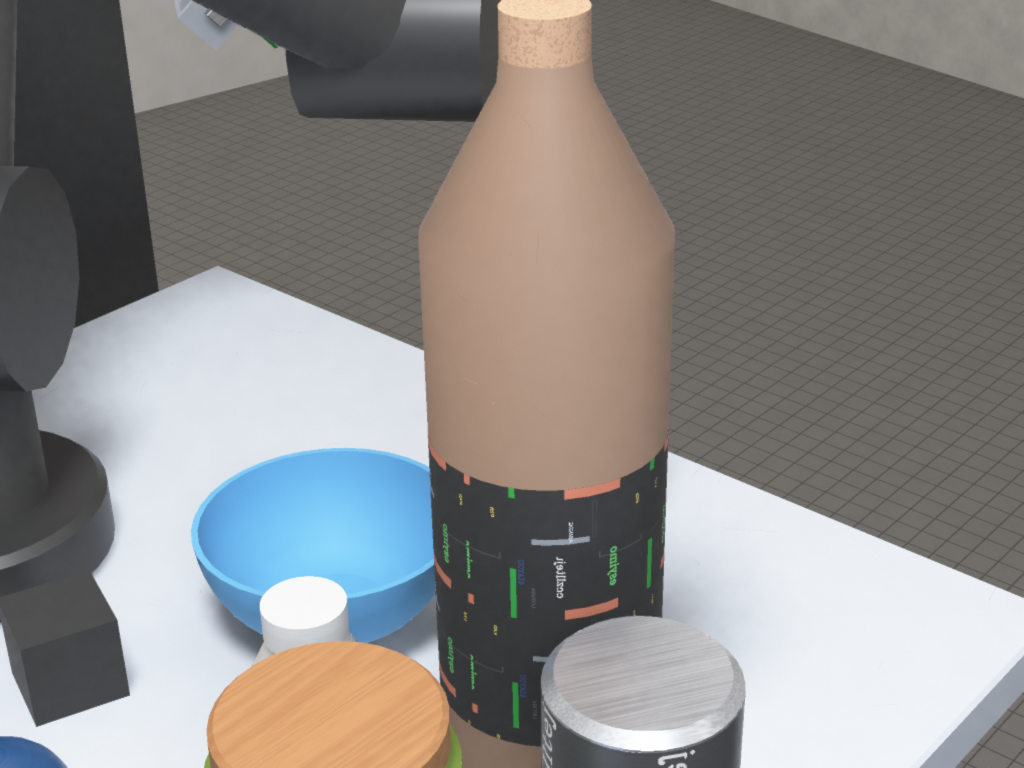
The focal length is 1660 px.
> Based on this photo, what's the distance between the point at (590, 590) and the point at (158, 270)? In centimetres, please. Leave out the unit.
256.8
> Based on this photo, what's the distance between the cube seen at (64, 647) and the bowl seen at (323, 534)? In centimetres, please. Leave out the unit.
14.7
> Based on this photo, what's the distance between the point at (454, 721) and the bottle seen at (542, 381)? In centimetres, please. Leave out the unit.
16.9
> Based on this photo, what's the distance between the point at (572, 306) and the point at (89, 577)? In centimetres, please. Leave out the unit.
29.8
